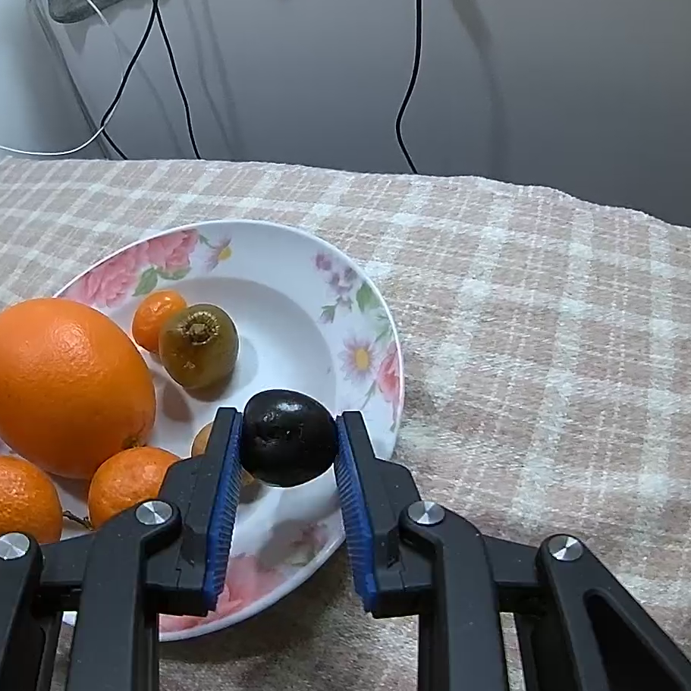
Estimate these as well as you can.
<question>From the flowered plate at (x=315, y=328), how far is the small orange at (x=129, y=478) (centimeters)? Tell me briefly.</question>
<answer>About 9.0 centimetres.</answer>
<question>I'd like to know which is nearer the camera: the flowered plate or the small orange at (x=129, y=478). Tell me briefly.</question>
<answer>The small orange is in front.</answer>
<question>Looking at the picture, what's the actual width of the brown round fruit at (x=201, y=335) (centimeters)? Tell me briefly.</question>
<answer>About 3.3 centimetres.</answer>
